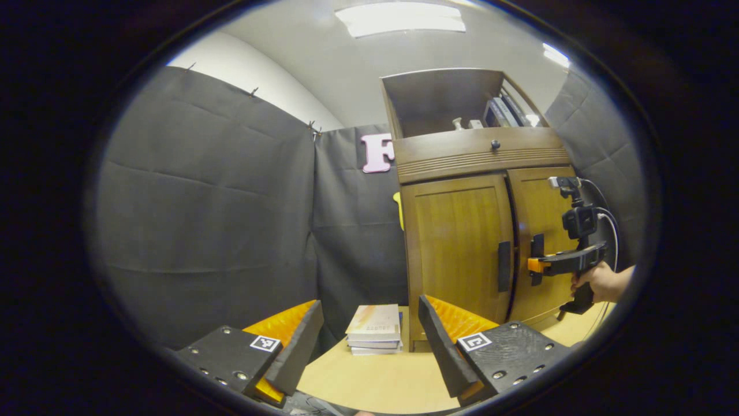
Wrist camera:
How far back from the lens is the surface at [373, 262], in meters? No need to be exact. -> 1.18 m
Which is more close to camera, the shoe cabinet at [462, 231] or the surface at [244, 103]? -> the shoe cabinet at [462, 231]
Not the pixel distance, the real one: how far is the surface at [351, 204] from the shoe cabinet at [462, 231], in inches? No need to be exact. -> 35 in
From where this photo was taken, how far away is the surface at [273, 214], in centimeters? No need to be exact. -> 102 cm
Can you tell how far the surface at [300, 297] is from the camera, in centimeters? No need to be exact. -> 104 cm
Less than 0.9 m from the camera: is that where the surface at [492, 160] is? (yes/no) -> yes
